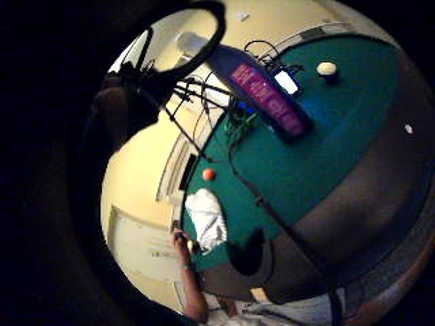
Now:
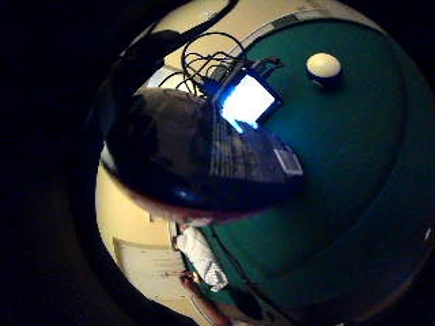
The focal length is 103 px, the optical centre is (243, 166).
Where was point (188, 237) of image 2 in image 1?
[199, 196]
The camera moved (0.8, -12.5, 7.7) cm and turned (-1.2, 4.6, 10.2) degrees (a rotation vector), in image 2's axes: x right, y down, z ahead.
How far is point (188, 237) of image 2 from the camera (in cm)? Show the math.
Match in image 1: (199, 196)
Lens distortion: too large to triangulate
Depth by eye ≈ 31.7 cm
